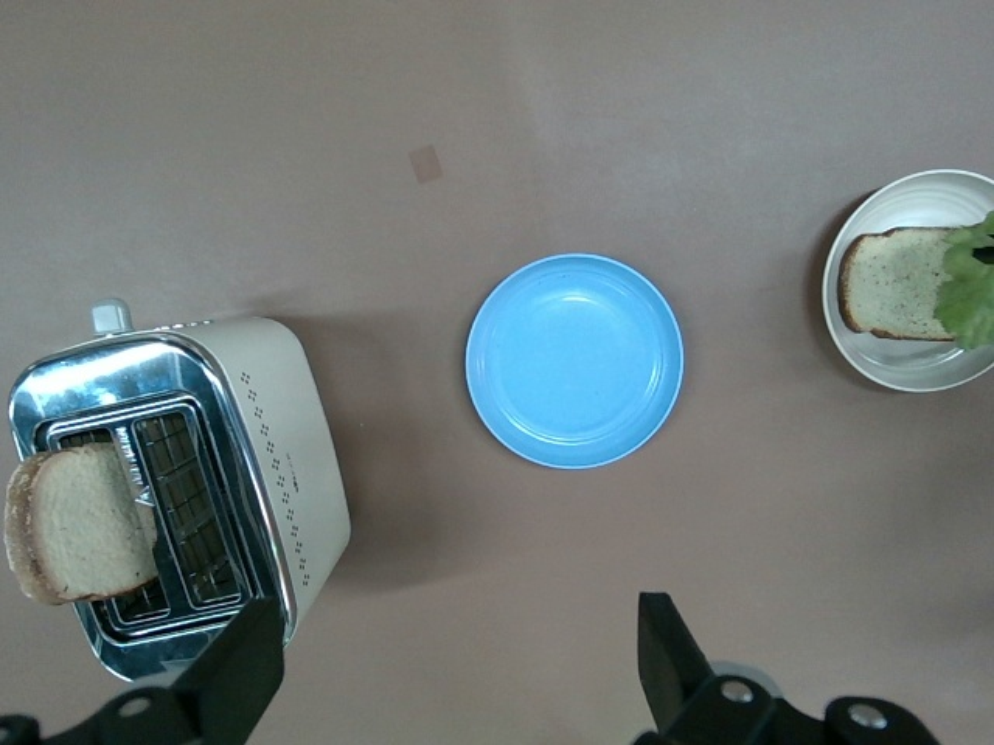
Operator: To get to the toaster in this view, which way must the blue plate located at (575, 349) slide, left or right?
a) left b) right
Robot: a
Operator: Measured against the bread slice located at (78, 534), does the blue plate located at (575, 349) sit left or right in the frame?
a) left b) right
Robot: b
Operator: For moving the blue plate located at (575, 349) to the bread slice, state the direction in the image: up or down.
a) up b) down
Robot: b
